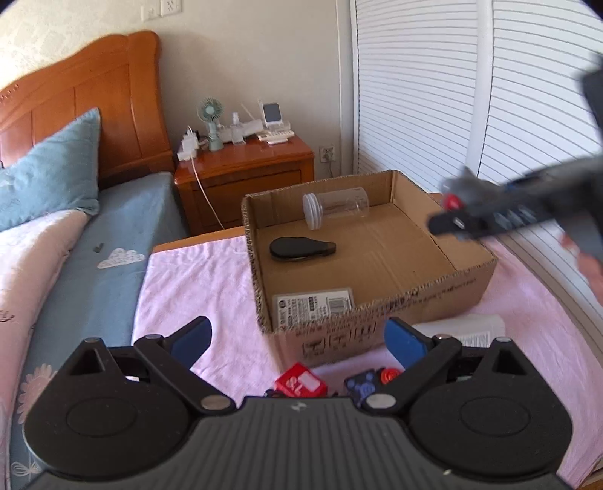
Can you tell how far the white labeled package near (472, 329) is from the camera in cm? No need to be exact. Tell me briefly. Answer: 21 cm.
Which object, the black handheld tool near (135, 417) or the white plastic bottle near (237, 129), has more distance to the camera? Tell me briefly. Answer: The white plastic bottle lies farther out.
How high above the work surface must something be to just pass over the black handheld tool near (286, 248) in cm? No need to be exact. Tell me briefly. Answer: It reaches 3 cm.
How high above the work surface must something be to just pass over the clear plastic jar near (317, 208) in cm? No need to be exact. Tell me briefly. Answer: Its top is 6 cm up.
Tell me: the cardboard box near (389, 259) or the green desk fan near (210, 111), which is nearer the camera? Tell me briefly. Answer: The cardboard box is in front.
